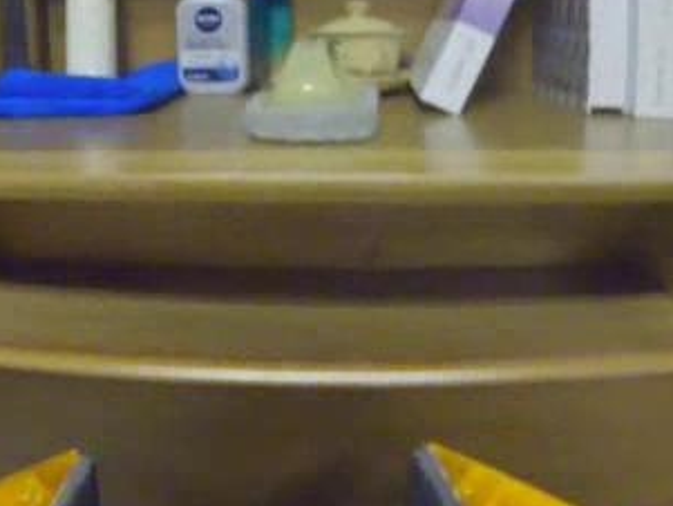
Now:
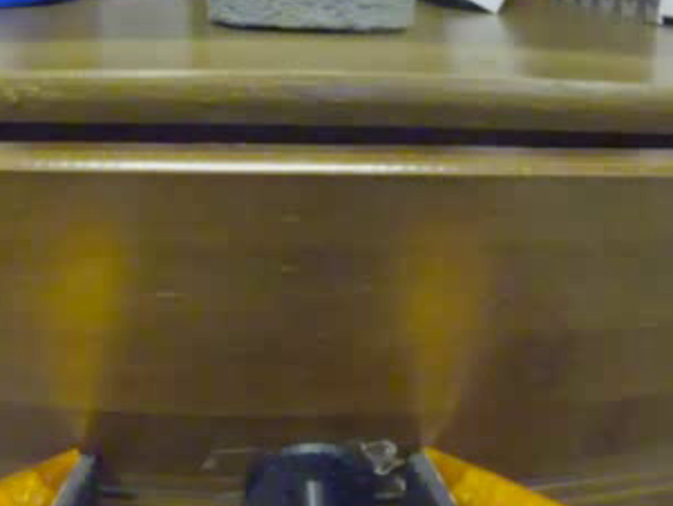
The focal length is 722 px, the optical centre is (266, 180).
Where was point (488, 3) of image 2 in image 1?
[453, 109]
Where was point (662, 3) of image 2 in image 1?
[591, 100]
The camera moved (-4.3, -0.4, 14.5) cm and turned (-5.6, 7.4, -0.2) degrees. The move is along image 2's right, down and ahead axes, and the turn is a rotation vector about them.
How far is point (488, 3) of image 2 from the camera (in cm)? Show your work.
In image 1: (453, 109)
Lens distortion: too large to triangulate
Estimated depth ≈ 31.6 cm
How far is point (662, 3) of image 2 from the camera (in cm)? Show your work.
In image 1: (591, 100)
Lens distortion: too large to triangulate
Estimated depth ≈ 31.8 cm
